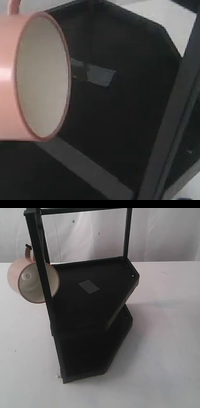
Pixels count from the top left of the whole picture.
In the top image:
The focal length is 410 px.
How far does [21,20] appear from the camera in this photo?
0.239m

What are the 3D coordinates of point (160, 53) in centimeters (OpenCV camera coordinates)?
(5.9, -4.6, 42.5)

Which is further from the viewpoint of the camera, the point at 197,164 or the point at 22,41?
the point at 197,164

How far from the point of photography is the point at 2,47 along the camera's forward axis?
0.747 ft

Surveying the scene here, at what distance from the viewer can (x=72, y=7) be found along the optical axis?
0.486 m

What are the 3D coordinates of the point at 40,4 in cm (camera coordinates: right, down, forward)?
(-13.7, -22.1, 96.0)

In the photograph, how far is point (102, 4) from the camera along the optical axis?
1.651 ft

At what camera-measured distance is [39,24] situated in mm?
258

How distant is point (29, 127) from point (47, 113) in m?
0.042

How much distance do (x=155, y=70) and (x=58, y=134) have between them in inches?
5.56

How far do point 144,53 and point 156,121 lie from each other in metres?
0.111

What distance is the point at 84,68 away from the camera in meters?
0.387

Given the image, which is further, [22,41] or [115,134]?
[115,134]

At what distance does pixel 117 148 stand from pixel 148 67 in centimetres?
12.9

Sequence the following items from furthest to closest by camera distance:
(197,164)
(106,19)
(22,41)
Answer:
1. (106,19)
2. (197,164)
3. (22,41)

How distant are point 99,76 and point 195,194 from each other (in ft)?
0.718

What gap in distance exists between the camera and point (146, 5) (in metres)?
1.065

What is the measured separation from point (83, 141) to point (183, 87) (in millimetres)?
102

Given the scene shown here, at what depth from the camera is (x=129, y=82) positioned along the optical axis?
37.6 cm

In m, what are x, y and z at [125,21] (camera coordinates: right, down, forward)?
(0.028, -0.089, 0.483)

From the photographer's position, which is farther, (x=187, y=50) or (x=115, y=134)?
(x=115, y=134)

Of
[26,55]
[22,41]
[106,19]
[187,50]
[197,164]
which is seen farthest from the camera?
[106,19]

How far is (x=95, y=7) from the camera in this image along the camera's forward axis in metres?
0.503
